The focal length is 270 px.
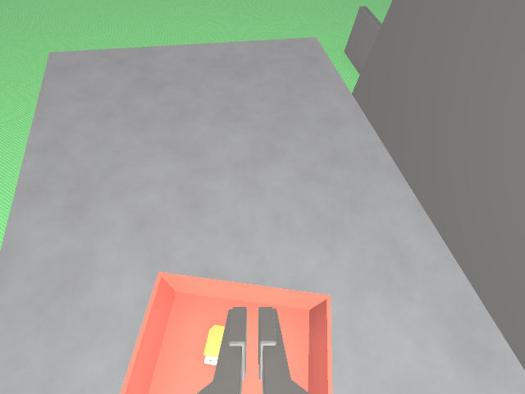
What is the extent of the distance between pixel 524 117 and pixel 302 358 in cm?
49.3

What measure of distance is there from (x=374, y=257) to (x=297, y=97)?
336 mm

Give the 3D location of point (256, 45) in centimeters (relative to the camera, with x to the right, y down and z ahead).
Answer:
(-1.4, -34.8, 60.9)

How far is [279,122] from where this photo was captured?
48.6cm

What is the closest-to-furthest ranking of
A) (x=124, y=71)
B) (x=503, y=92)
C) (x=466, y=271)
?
(x=503, y=92)
(x=124, y=71)
(x=466, y=271)

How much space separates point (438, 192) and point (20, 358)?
0.746 meters

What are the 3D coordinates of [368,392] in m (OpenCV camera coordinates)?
(0.114, 0.210, 0.285)

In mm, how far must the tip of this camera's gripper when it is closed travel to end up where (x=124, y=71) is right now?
576

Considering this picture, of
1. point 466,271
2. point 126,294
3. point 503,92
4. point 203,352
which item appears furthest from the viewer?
point 466,271

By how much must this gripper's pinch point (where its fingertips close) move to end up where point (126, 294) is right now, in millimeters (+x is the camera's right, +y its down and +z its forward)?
(-157, 63, 203)

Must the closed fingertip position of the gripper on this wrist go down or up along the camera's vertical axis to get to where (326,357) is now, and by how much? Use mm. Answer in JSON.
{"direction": "down", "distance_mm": 88}

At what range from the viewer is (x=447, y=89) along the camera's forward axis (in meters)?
0.535

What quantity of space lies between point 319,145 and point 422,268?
9.66 inches

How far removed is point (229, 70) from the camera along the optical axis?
55.3cm

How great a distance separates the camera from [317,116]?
50.3 centimetres

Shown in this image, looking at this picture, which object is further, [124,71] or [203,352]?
[124,71]

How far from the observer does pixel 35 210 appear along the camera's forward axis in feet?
1.182

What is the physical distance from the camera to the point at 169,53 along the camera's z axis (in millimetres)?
568

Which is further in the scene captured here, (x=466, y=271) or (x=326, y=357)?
(x=466, y=271)

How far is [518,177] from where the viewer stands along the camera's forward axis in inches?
17.30

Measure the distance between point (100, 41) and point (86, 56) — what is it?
172.9cm

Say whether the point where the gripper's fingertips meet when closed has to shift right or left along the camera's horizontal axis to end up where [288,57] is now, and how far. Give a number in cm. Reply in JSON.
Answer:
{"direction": "right", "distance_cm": 6.2}

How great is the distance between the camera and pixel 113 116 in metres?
0.460

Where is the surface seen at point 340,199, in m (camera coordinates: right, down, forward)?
(0.121, 0.003, 0.411)

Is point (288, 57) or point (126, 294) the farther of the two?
point (288, 57)

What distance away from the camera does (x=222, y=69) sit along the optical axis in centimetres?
55.4

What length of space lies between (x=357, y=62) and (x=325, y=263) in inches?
77.56
